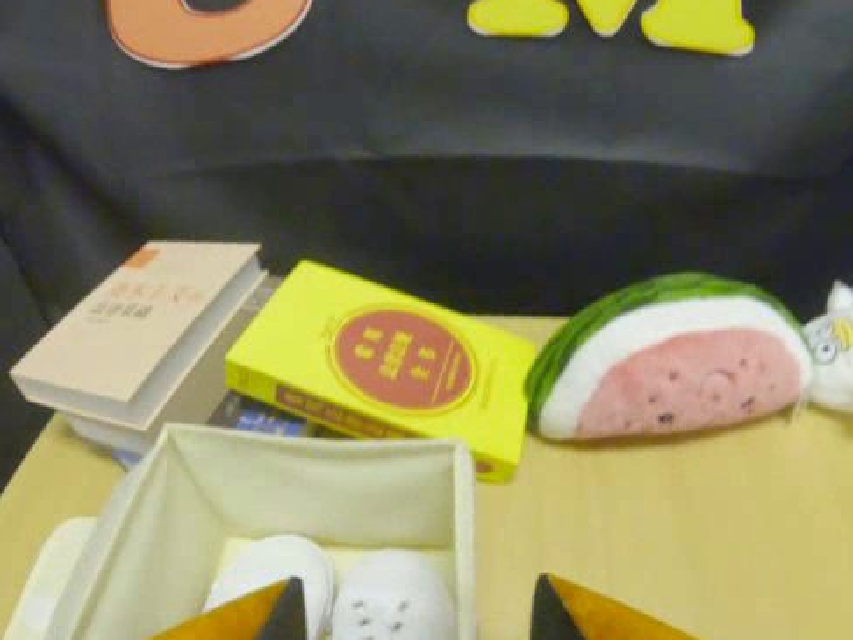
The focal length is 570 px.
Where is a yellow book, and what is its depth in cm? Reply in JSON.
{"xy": [353, 355], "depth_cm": 39.0}
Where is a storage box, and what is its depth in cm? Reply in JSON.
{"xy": [220, 491], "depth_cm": 29.9}
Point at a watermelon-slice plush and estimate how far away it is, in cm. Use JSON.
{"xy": [680, 355], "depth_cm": 36.1}
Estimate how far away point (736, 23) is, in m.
0.453
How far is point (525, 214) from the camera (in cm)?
61.4
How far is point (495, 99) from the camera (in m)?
0.540
